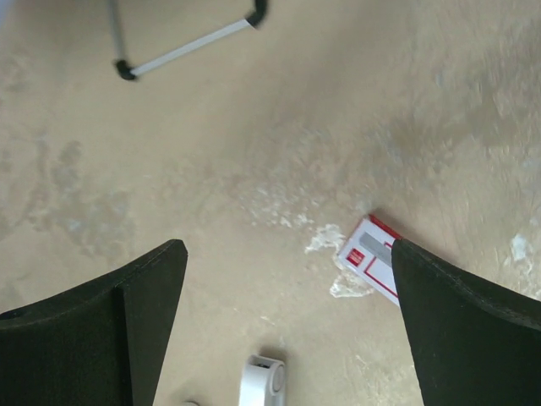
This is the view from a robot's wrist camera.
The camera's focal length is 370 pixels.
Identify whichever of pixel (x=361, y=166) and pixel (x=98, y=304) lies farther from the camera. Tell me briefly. Pixel (x=361, y=166) is the more distant one.
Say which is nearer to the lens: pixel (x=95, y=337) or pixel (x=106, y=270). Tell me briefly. I'd say pixel (x=95, y=337).
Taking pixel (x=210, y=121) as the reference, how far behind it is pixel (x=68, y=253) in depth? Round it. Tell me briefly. Estimated 4 in.
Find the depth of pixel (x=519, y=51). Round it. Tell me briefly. Looks like 8 in.
